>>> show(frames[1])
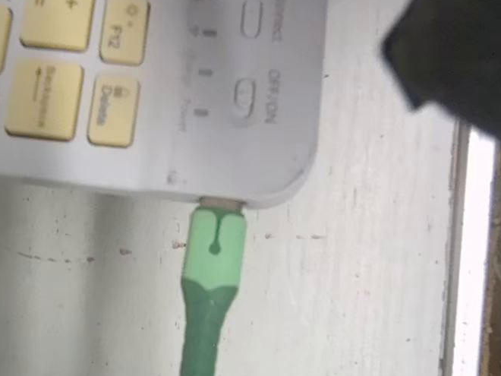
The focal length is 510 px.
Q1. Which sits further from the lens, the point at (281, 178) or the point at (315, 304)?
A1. the point at (315, 304)

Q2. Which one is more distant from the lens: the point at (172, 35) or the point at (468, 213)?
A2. the point at (468, 213)

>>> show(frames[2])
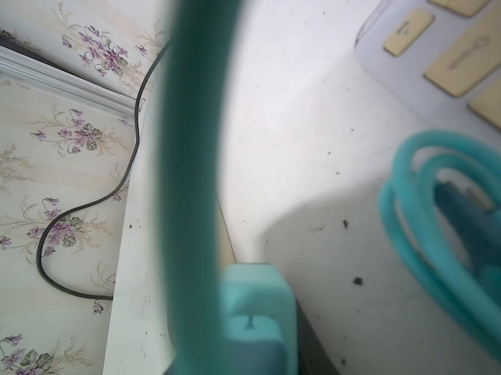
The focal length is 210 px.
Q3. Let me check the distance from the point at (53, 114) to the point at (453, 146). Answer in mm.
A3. about 705 mm

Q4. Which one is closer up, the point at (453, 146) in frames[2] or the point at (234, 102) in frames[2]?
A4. the point at (453, 146) in frames[2]

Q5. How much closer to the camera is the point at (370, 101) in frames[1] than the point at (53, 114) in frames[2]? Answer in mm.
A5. 323 mm

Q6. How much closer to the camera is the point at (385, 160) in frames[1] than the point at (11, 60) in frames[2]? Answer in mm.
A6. 272 mm

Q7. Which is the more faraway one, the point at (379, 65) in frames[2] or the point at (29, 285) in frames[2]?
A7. the point at (29, 285) in frames[2]

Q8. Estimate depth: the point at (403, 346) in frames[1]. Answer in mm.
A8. about 178 mm

